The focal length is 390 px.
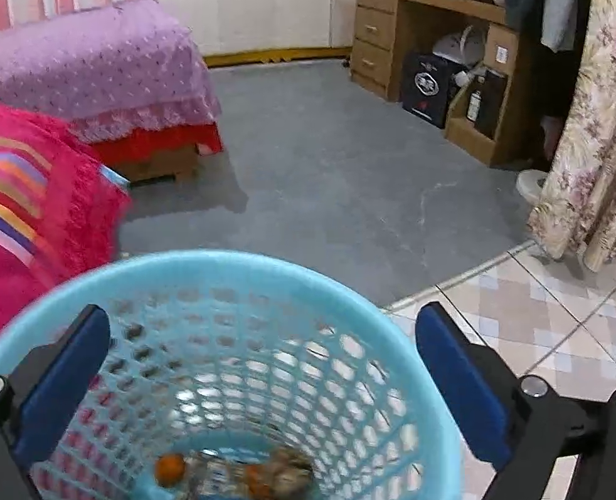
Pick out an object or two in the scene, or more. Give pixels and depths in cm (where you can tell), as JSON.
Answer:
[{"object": "light blue mesh basket", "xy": [226, 260]}, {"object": "brown wad", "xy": [288, 472], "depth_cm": 31.3}, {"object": "wooden desk", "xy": [435, 34], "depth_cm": 168.8}]

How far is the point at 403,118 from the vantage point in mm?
1720

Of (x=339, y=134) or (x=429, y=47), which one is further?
(x=429, y=47)

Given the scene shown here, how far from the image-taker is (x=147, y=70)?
874 mm

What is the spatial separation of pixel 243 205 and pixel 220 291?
2.962ft

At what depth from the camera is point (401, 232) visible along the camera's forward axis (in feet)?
3.55

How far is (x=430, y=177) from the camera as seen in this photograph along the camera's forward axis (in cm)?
131.9

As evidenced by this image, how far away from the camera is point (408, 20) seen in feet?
5.30

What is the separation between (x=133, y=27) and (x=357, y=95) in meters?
1.27

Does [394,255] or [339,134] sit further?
[339,134]

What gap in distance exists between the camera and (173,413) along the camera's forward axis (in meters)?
0.32

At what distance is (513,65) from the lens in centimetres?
113.6

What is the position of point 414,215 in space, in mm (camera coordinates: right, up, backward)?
(327, 99, -1147)

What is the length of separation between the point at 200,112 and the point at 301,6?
5.709ft

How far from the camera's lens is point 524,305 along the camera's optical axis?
34.61 inches

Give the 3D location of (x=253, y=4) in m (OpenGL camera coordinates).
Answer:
(-0.311, 1.535, -2.064)

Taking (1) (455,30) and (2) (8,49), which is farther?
(1) (455,30)

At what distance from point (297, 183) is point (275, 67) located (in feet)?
4.62
